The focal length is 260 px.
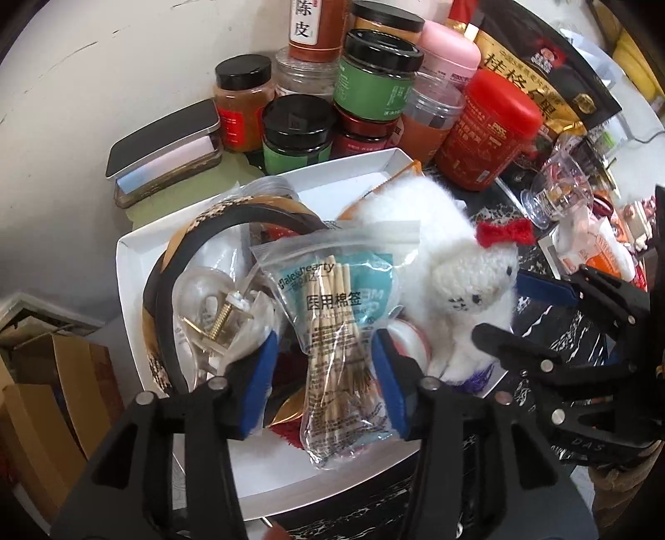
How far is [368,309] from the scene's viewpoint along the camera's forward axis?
125 millimetres

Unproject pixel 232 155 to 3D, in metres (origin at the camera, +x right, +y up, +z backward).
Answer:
(-0.112, 0.133, -0.273)

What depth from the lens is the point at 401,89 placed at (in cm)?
17.6

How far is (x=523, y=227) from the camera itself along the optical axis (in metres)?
0.107

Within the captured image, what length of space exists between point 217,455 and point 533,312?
37.1 cm

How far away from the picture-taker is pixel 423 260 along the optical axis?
146 mm

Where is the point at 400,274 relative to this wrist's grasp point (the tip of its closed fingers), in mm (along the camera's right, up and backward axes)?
(43, 30, -11)

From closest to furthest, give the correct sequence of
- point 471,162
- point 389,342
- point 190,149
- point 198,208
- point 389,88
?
point 389,342 < point 389,88 < point 198,208 < point 190,149 < point 471,162

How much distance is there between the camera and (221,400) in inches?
2.66

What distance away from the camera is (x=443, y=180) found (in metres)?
0.306

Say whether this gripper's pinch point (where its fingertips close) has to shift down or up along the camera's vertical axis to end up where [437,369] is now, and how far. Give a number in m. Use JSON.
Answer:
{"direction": "down", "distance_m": 0.036}

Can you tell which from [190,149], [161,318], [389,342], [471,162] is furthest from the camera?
[471,162]

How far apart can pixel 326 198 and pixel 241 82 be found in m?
0.153

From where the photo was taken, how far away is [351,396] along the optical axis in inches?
4.48

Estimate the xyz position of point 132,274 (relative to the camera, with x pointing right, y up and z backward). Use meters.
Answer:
(-0.181, -0.008, -0.191)

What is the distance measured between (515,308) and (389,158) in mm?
243

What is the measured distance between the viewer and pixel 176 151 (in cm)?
21.6

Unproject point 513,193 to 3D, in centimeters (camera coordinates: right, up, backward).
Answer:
(30.7, 11.8, -32.0)

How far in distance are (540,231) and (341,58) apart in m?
0.388

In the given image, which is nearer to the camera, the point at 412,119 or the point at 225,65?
the point at 225,65

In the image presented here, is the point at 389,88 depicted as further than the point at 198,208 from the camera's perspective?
No

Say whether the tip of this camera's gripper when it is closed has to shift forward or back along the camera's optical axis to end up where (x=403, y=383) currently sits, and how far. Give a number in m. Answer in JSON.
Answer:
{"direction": "back", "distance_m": 0.054}

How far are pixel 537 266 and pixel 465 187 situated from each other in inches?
6.45

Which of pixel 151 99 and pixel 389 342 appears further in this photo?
pixel 151 99

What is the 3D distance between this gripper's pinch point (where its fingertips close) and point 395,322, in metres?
0.041

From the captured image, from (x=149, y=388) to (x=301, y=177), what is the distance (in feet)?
0.765

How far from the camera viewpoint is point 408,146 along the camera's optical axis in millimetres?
267
